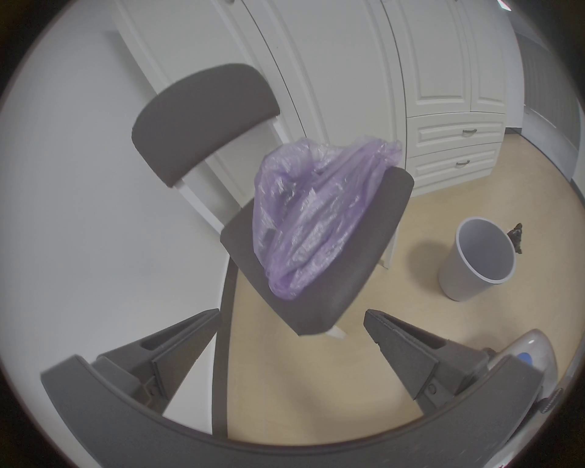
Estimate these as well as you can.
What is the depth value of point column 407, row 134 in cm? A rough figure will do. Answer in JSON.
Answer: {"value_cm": 47}
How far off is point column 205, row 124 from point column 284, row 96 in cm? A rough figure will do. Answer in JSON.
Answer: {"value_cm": 28}
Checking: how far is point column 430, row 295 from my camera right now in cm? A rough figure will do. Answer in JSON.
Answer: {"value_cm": 45}
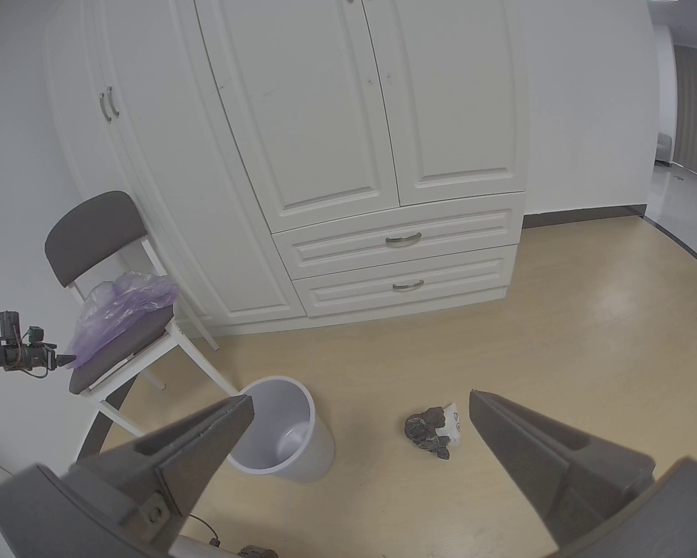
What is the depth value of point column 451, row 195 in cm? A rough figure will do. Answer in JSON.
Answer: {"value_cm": 61}
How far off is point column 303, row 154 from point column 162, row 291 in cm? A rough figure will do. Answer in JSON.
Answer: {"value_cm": 50}
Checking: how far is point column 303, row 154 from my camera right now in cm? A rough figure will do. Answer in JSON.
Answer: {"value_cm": 57}
